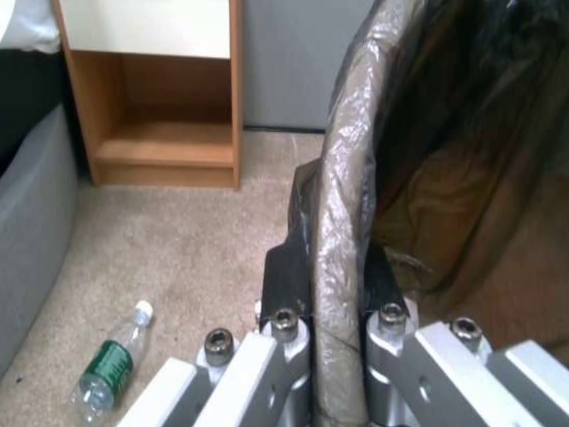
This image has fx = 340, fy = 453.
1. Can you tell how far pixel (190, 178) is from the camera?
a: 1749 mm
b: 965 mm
b
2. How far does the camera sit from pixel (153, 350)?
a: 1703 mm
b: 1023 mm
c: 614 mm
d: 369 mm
c
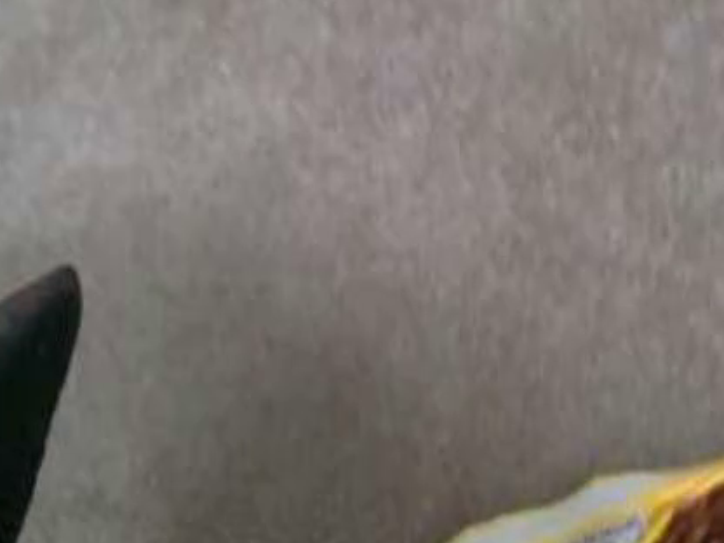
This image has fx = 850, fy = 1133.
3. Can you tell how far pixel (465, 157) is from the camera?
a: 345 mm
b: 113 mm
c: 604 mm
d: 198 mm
a
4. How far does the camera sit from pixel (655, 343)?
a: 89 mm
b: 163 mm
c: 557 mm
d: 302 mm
d
